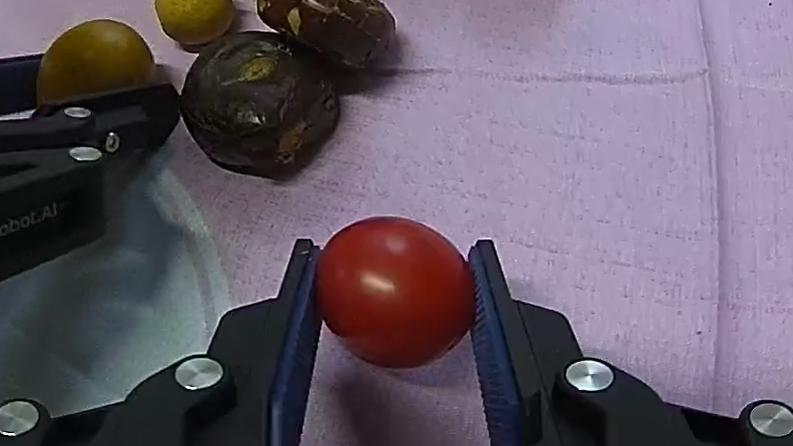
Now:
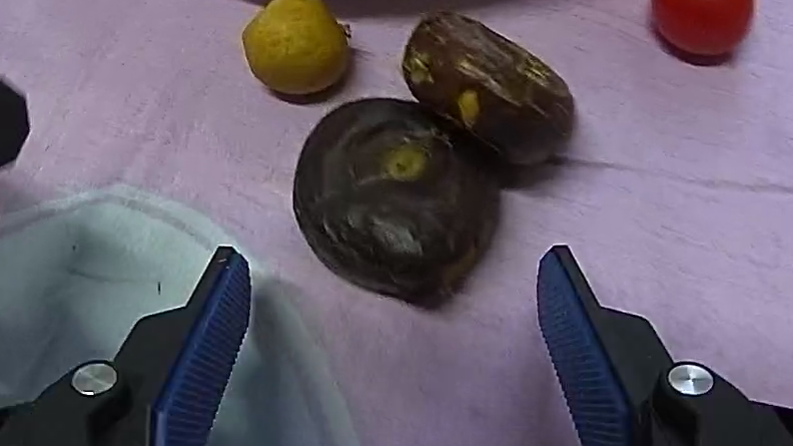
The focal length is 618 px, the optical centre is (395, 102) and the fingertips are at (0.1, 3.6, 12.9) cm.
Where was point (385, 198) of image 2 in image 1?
[239, 91]
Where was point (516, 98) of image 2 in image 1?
[326, 9]
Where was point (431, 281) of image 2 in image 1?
[270, 145]
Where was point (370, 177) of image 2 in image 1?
[231, 80]
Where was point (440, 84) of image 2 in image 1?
[275, 7]
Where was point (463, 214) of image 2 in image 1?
[295, 98]
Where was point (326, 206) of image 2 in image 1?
[199, 103]
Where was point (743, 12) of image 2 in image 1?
out of view
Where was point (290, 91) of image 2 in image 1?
[191, 43]
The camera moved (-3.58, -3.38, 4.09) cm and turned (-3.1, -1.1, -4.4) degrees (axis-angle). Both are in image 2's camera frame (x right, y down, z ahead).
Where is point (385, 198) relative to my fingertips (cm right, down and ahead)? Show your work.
Match in image 1: (239, 91)
Lens distortion: small
Without the rotation = (239, 91) rotated by (3.1, 1.1, 4.4) degrees = (254, 46)
Shift in y = 46 − 198 = -152 px
Pixels from centre = 46 − 102 = -56 px
Depth = (focal length × move down − pixels from centre × move ahead) ÷ shift = (618 × (-3.38) − (-56) × 4.09) ÷ (-152) = (-2088.84 − (-229.04)) ÷ (-152) = -1859.8 ÷ (-152) = 12.2 cm
Right of the camera = (x − centre x) × depth ÷ focal length = (385 − 395) × 12.2 ÷ 618 = -0.2 cm
Down from the camera = (y − centre y) × depth ÷ focal length = (198 − 102) × 12.2 ÷ 618 = 1.9 cm
Offset = (right, down, depth) − fingertips = (-0.2, 1.9, 12.2) − (0.1, 3.6, 12.9) = (-0.3, -1.7, -0.7) cm
Is that point where the fingertips would close? no
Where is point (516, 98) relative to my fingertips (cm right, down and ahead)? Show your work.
Match in image 1: (326, 9)
Lens distortion: small
Without the rotation = (326, 9) rotated by (3.1, 1.1, 4.4) degrees = (346, -30)
Shift in x = 346 − 516 = -170 px
Pixels from centre = 346 − 395 = -49 px
Depth = (focal length × move right − pixels from centre × move ahead) ÷ shift = (618 × (-3.58) − (-49) × 4.09) ÷ (-170) = (-2212.44 − (-200.41)) ÷ (-170) = -2012.03 ÷ (-170) = 11.8 cm
Right of the camera = (x − centre x) × depth ÷ focal length = (516 − 395) × 11.8 ÷ 618 = 2.3 cm
Down from the camera = (y − centre y) × depth ÷ focal length = (98 − 102) × 11.8 ÷ 618 = -0.1 cm
Offset = (right, down, depth) − fingertips = (2.3, -0.1, 11.8) − (0.1, 3.6, 12.9) = (2.2, -3.7, -1.1) cm
Is that point where the fingertips would close? no
